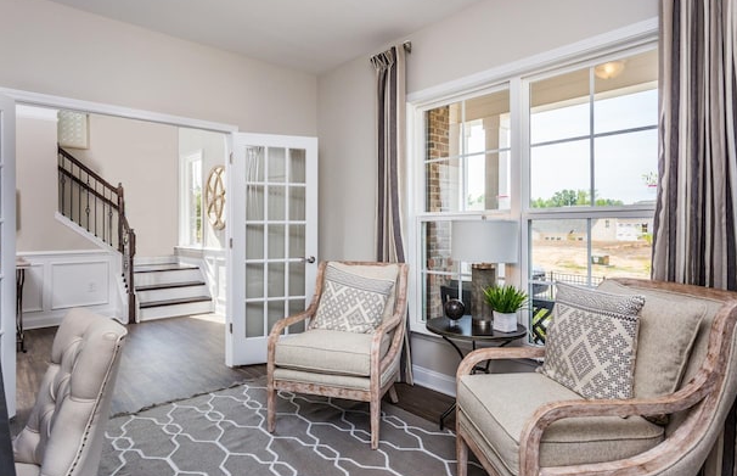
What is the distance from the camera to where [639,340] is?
1.72 metres

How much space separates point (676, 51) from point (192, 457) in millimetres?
3085

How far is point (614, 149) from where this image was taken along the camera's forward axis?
7.87 feet

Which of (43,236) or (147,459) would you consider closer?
(147,459)

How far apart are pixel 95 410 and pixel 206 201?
19.0ft

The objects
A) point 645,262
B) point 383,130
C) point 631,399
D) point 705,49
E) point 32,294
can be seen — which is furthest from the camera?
point 32,294

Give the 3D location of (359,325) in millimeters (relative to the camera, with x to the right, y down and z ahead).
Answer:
(-61, 573, 2821)

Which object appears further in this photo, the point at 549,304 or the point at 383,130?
the point at 383,130

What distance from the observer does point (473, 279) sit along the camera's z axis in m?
2.69

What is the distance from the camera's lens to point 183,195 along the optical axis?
7115 millimetres

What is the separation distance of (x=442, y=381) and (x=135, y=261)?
5.34 meters

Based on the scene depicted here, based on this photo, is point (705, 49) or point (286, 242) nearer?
point (705, 49)

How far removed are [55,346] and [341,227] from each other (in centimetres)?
289

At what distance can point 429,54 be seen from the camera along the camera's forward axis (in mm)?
3231

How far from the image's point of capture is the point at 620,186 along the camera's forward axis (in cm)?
237

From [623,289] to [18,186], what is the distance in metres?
6.43

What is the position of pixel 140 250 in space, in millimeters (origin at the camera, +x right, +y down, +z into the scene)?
(-3591, 190, 6736)

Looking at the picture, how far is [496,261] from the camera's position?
2.50 meters

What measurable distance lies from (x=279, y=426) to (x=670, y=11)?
2.99 metres

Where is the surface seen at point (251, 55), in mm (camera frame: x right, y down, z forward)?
(-1044, -1621, 3795)

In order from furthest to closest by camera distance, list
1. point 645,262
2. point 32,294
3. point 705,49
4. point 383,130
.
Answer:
point 32,294
point 383,130
point 645,262
point 705,49

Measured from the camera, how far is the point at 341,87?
402 centimetres

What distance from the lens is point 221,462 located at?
2171 mm
